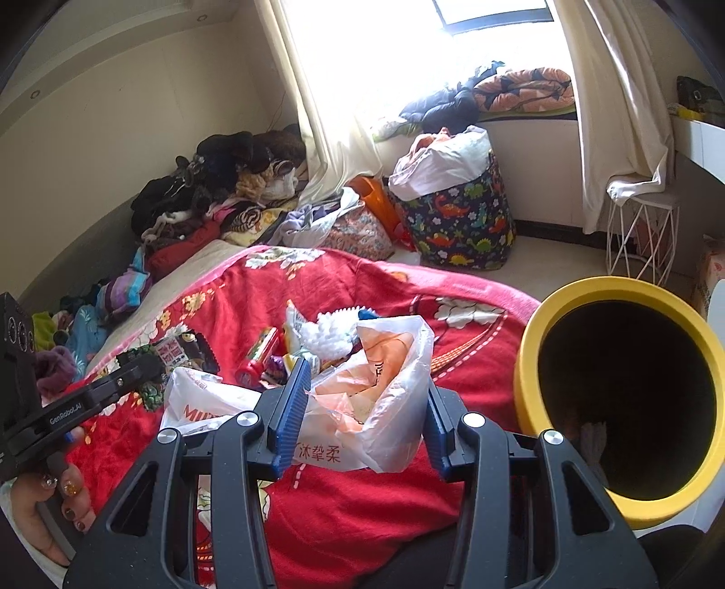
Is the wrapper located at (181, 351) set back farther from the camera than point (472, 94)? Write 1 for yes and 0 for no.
0

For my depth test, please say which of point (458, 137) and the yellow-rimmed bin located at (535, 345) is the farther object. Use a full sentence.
Checking point (458, 137) against the yellow-rimmed bin located at (535, 345), the farther from the camera turns out to be point (458, 137).

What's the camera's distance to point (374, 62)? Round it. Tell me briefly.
Point (374, 62) lies at roughly 149 centimetres from the camera.

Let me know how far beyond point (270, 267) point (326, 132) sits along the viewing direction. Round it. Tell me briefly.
The extra depth of point (326, 132) over point (270, 267) is 91 centimetres.

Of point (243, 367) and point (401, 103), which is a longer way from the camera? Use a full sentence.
Seen from the camera, of point (243, 367) and point (401, 103) the further one is point (401, 103).

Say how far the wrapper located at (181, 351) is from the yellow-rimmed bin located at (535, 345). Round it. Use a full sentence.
Measured in 3D, the distance from the wrapper located at (181, 351) to the yellow-rimmed bin located at (535, 345) is 29 centimetres.

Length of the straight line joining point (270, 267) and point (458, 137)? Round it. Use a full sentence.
Measured point to point, point (270, 267) and point (458, 137) are 96 centimetres apart.

